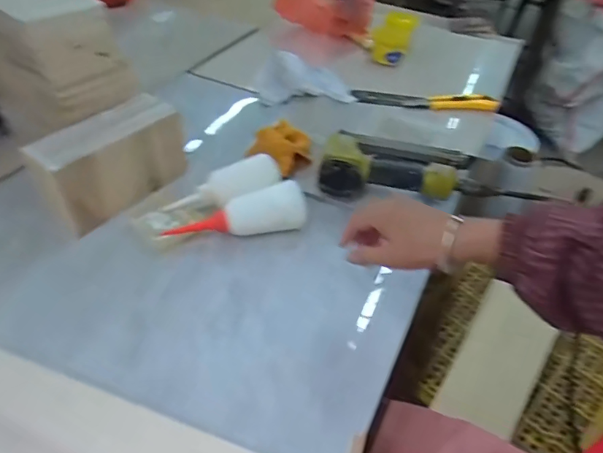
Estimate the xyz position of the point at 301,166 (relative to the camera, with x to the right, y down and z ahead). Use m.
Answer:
(-0.001, -0.095, 0.727)

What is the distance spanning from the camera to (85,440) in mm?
403

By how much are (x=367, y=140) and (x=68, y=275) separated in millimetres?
470

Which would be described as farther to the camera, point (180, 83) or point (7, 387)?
point (180, 83)

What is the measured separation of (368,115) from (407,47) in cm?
43.7

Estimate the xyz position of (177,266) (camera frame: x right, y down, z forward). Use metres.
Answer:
(-0.152, 0.049, 0.566)

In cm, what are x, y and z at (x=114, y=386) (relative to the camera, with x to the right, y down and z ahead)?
(-17.9, 15.3, 44.1)

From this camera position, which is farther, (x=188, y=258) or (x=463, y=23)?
(x=463, y=23)

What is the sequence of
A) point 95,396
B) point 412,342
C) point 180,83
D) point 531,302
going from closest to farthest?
point 531,302
point 95,396
point 180,83
point 412,342

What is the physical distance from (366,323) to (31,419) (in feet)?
1.13

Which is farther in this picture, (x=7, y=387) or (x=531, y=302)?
(x=7, y=387)

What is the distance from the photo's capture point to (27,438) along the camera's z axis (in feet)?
1.32

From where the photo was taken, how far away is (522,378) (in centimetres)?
67.0

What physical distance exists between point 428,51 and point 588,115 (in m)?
1.27

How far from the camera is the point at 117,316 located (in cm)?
50.3

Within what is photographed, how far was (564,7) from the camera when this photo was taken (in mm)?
2040

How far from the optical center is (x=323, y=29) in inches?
44.60

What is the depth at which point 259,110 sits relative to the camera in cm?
86.4

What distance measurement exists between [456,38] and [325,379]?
1.06m

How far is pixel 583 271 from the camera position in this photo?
0.35 metres

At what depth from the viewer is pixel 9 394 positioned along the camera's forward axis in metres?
0.43

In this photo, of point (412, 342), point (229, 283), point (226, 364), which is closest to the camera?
point (226, 364)

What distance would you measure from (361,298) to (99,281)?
31.1 centimetres
